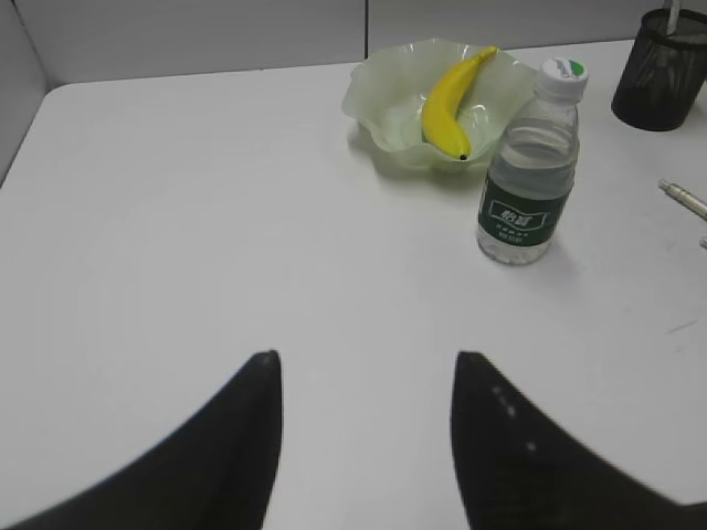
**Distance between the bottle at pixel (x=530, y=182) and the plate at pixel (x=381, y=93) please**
roughly 26.0 cm

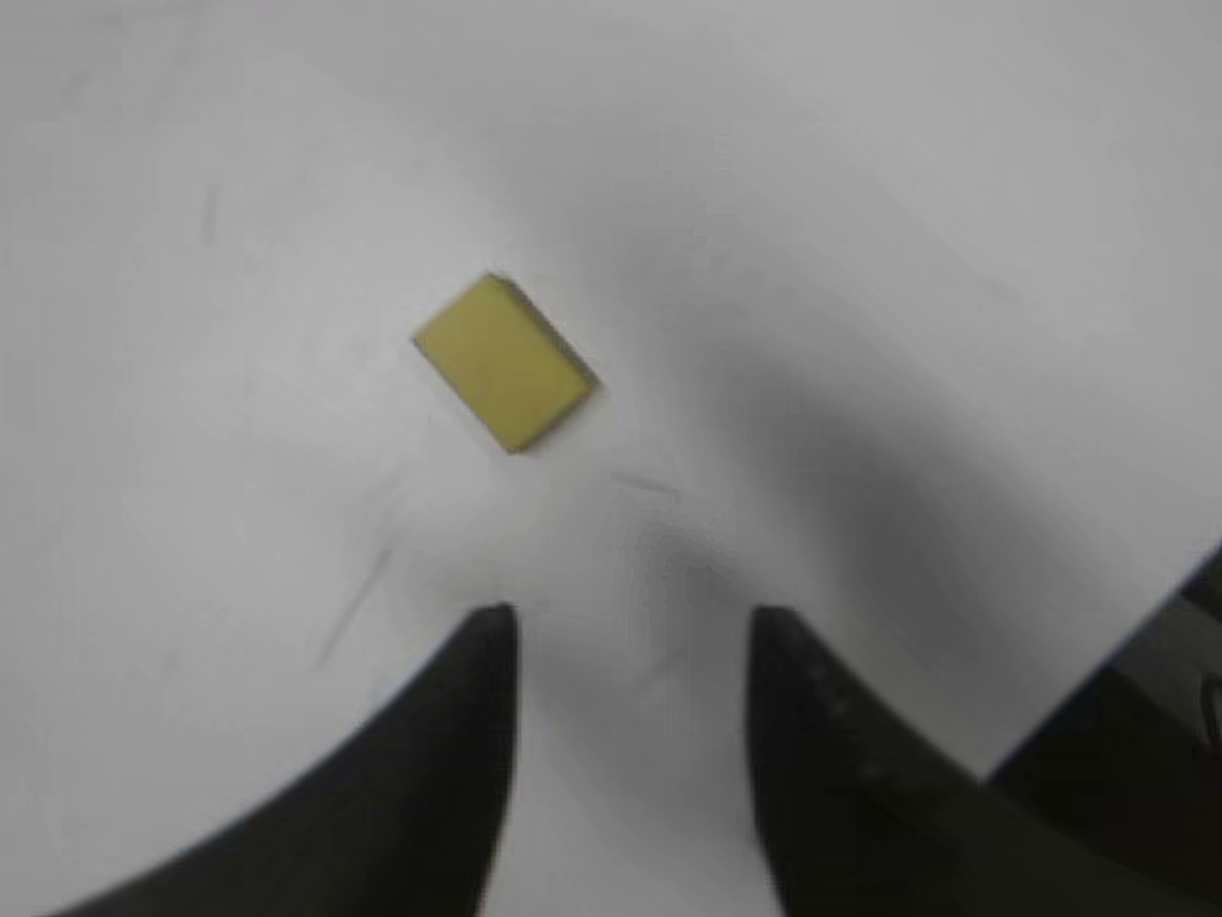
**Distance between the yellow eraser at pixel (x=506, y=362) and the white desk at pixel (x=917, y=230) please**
roughly 8.9 cm

